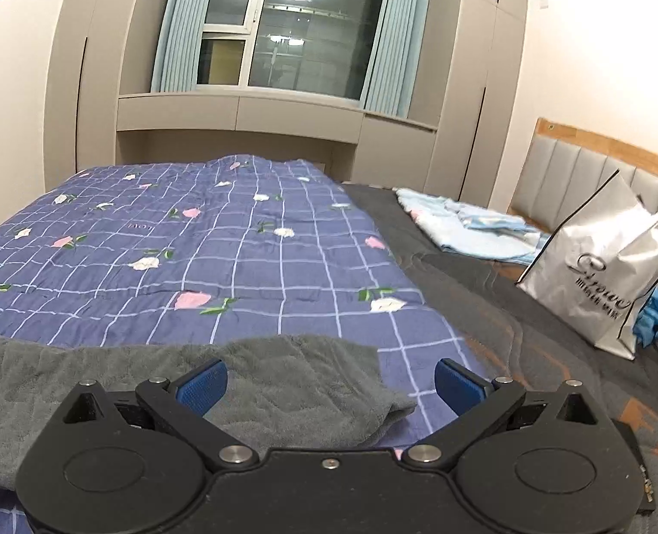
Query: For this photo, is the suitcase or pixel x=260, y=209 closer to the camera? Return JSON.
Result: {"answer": null}
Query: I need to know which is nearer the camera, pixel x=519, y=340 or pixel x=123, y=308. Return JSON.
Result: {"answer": "pixel x=123, y=308"}
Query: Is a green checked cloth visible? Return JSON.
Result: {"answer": false}
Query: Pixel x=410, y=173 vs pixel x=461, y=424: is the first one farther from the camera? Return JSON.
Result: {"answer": true}
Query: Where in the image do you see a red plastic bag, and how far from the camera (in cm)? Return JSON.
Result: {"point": null, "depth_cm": null}
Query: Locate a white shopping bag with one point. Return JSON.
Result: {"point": [594, 280]}
